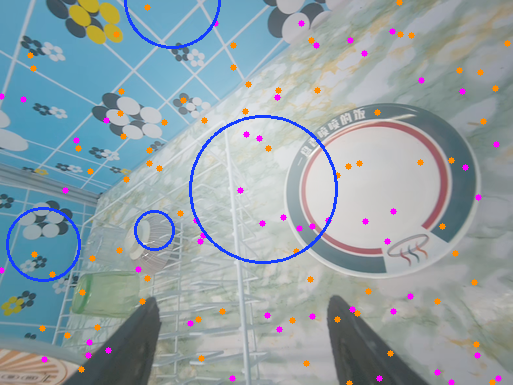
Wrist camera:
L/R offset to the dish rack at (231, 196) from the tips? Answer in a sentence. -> It's 0.9 cm to the left.
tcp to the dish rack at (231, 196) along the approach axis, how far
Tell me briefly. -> 14.4 cm ahead.
